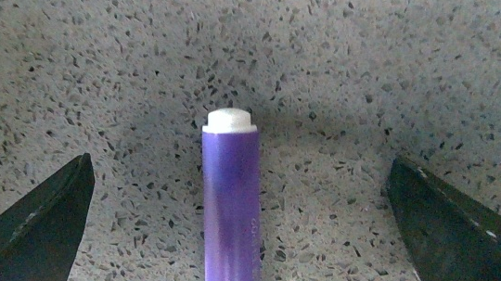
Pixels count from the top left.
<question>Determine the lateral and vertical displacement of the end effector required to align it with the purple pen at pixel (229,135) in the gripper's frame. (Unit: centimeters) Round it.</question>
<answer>In the wrist camera view, aligning the jaws with the purple pen at pixel (229,135) takes a move of 0 cm to the left and 1 cm up.</answer>
